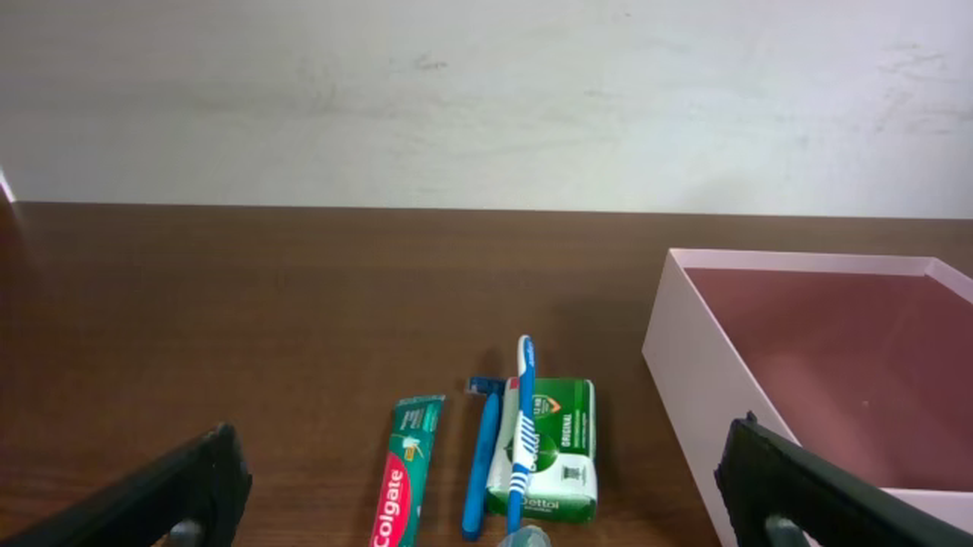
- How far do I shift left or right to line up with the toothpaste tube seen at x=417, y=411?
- Something like 1.7 in left.
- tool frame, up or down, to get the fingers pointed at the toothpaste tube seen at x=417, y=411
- You'd move down.
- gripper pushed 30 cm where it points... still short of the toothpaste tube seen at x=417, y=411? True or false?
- false
